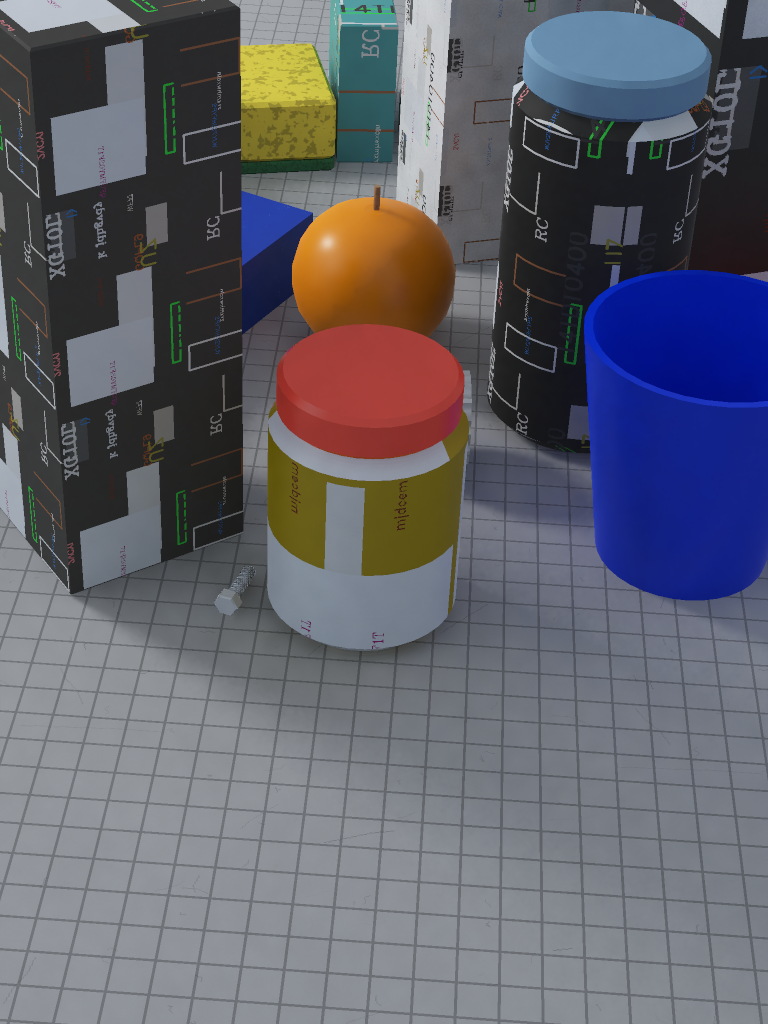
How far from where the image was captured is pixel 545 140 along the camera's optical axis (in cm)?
65.7

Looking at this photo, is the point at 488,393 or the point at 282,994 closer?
the point at 282,994

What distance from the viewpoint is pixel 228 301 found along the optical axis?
619 mm

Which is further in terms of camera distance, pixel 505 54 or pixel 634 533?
pixel 505 54

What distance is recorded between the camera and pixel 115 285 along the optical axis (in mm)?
590

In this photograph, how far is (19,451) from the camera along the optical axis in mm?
648

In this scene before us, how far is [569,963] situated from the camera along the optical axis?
52.9 cm

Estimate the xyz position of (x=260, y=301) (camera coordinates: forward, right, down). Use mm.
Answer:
(795, -52, -88)

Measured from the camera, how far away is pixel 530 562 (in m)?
0.674

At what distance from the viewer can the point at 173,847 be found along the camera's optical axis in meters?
0.558

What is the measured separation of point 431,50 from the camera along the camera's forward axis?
80.4 cm

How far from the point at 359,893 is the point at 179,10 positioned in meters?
0.264

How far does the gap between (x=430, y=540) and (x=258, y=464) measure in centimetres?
12.9

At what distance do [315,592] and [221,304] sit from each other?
0.099m

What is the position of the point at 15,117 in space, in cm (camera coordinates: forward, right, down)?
(55.6, -10.8, -11.6)

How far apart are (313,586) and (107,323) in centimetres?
10.7

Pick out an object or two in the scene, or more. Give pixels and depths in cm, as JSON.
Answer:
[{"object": "jar", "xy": [365, 486], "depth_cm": 58.4}]
